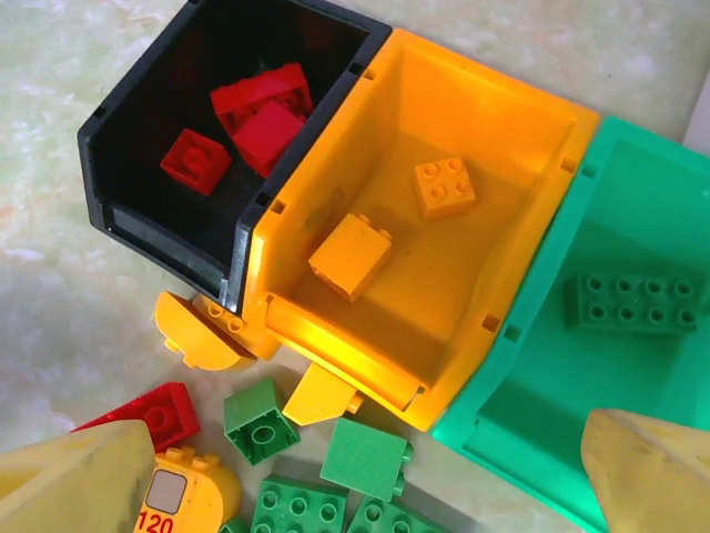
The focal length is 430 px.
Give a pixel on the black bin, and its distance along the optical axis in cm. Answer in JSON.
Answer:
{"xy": [111, 167], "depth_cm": 25.5}

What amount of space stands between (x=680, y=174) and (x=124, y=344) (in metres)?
0.334

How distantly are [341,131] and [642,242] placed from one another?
7.89 inches

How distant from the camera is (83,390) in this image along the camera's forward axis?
27.5cm

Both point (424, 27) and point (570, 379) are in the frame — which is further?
point (424, 27)

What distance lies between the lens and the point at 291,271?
0.825 feet

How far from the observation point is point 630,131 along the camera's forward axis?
0.211m

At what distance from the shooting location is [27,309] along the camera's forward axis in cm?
29.4

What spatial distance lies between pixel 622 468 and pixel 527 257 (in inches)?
5.07

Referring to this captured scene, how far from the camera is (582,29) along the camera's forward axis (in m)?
0.323

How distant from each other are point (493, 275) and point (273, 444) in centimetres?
15.5

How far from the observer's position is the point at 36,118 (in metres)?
0.338

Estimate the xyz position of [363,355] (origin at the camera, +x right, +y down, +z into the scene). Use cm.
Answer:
(0.3, 4.6, 22.5)

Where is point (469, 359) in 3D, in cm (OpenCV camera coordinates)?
(4.9, 4.0, 19.0)

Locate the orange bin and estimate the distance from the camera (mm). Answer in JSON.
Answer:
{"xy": [499, 144], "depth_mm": 263}

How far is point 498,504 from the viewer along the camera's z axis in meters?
0.240

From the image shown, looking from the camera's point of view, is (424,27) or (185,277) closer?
(185,277)

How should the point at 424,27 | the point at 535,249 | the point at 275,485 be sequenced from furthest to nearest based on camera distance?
the point at 424,27 > the point at 275,485 > the point at 535,249

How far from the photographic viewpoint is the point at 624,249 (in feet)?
0.888
